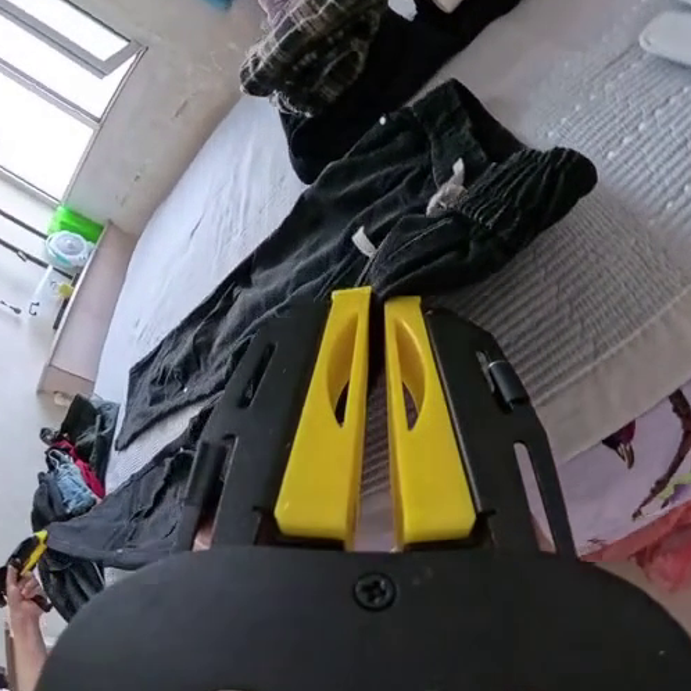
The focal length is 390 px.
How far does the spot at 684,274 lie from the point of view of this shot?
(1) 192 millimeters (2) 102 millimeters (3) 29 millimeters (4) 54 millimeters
(1)
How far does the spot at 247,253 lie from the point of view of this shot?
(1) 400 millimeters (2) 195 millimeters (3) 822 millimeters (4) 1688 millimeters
(3)
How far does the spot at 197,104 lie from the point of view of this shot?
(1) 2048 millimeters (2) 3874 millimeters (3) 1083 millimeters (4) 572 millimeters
(1)
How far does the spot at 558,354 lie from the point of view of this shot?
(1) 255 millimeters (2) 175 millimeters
(1)
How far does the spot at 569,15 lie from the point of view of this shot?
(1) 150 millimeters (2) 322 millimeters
(2)
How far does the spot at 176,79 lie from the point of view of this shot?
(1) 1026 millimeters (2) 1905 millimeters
(2)
